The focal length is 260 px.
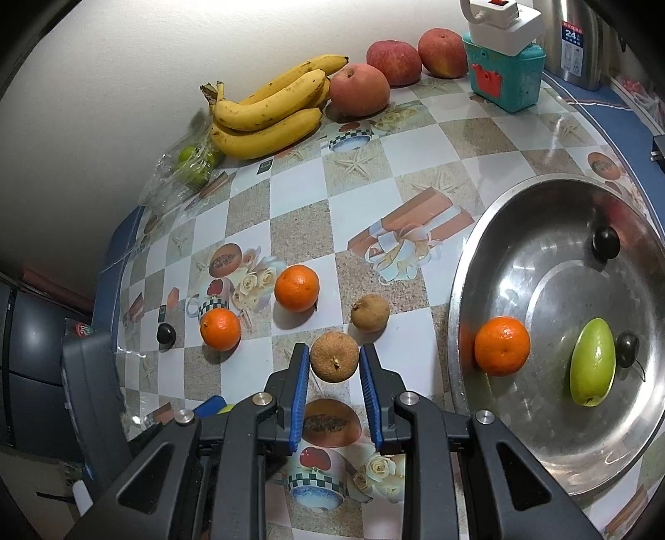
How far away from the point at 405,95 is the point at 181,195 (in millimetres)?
379

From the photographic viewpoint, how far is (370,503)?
138 mm

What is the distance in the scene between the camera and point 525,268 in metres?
0.147

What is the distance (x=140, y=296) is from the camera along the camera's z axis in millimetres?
339

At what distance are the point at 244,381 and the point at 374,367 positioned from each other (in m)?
0.158

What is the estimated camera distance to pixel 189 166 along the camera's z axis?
310mm

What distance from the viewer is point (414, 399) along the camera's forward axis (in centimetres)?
7.6

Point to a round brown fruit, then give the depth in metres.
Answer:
[335,358], 0.115 metres

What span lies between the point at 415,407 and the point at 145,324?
0.395 meters

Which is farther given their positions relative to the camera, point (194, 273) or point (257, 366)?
point (194, 273)

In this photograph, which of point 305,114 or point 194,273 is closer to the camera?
point 305,114

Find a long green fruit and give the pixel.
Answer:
[592,368]

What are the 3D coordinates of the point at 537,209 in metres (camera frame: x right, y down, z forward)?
(0.154, -0.057, 0.139)

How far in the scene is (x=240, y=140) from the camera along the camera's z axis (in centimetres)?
28.7

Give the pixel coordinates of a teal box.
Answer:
(505, 79)

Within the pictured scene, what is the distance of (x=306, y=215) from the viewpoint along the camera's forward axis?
9.48 inches

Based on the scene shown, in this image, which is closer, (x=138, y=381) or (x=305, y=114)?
(x=305, y=114)

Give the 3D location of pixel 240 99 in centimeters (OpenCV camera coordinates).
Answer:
(-15.2, -31.2, 32.5)

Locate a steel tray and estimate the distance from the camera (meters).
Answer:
(491, 258), 0.146 meters

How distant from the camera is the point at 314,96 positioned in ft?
0.839

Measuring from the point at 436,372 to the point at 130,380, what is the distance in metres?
0.433

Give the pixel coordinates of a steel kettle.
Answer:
(576, 42)
